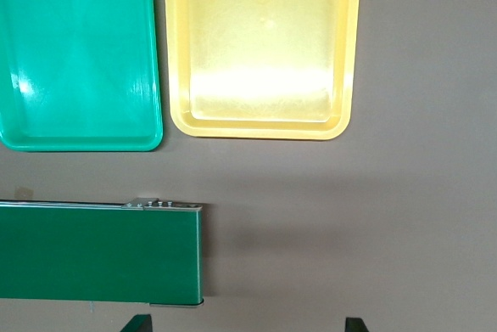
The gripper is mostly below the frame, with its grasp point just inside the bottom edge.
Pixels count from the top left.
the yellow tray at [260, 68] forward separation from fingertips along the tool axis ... 35 cm
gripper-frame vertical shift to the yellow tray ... 22 cm up
